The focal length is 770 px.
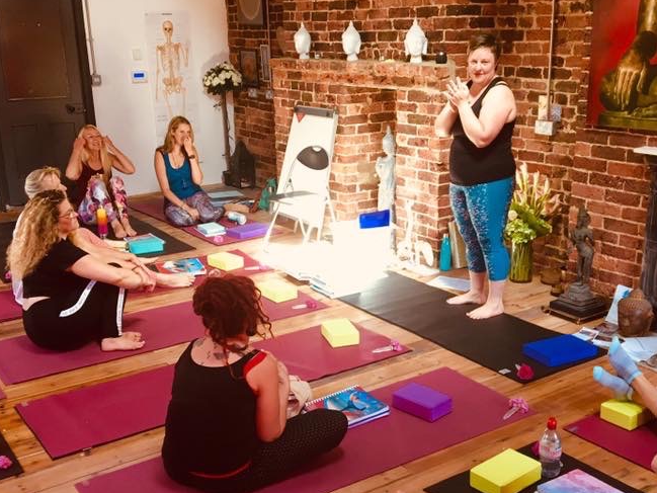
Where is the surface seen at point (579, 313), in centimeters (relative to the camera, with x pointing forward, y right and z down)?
(454, 149, 40)

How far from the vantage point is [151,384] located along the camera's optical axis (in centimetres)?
384

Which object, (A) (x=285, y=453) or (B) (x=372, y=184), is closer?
(A) (x=285, y=453)

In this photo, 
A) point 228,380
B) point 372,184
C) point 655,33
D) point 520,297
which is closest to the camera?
point 228,380

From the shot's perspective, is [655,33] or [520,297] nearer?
[655,33]

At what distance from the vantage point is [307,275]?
5.36m

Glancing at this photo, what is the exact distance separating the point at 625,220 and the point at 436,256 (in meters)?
1.43

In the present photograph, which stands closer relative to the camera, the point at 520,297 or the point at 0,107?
the point at 520,297

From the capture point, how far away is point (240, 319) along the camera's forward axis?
258 cm

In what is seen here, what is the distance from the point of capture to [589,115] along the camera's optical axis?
4.63 metres

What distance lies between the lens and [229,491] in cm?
286

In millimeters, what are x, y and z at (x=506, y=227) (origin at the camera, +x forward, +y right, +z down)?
(5122, 1185, -127)

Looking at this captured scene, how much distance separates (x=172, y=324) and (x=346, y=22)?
9.34 feet

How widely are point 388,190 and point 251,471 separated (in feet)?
11.5

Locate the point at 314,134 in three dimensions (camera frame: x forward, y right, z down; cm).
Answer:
(621, -11, -89)

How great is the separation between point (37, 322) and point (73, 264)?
434 mm

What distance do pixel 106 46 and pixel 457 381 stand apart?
546 cm

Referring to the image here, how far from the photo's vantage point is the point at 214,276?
2709 mm

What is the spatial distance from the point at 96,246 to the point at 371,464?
7.07 feet

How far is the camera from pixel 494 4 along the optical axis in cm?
521

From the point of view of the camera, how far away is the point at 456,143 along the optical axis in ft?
14.8

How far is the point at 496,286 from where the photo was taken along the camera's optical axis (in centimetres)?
459

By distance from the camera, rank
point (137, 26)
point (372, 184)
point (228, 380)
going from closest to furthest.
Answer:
1. point (228, 380)
2. point (372, 184)
3. point (137, 26)
